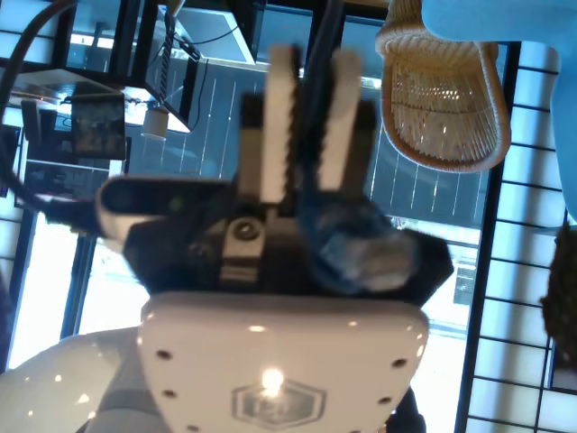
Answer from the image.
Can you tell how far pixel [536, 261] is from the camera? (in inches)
85.1 inches
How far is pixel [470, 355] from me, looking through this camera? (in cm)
216.1 centimeters
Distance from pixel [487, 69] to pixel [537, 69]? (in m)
0.373 meters
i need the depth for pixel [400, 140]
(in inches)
88.3 inches
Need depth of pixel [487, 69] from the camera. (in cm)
205.4 centimeters
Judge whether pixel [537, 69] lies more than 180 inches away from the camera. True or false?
False
